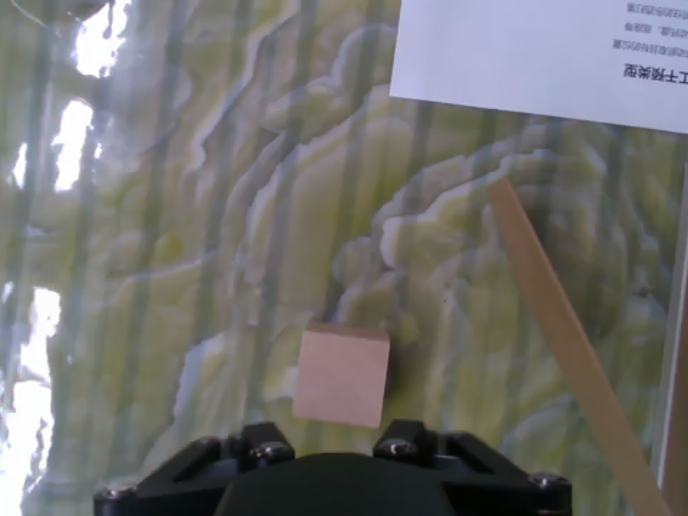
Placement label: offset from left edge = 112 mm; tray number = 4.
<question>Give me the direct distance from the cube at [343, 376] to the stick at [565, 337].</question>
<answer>Straight line: 11.9 cm.</answer>
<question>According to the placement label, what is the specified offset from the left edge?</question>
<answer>The specified offset from the left edge is 112 mm.</answer>
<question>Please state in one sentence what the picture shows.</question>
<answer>The picture shows a light wooden cube in front of a black gripper, with a wooden stick and a printed white sheet lying nearby on a shiny, patterned surface.</answer>
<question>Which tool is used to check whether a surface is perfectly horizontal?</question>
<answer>A spirit level</answer>
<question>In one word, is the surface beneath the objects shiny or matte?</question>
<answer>Shiny</answer>
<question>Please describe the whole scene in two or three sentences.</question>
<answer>A glossy surface with a swirling green, yellow and white pattern fills most of the view, with bright reflections on the left. A small pale wooden cube sits near the black gripper at the bottom, and a slim wooden stick lies at an angle to the right. Part of a white sheet with upside-down printed text is visible at the upper right.</answer>
